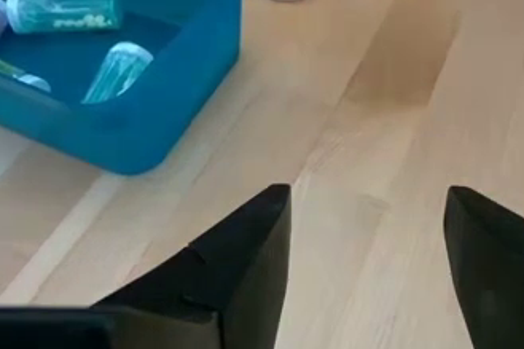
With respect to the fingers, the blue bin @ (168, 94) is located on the left.
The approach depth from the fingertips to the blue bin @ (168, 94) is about 5.6 inches.
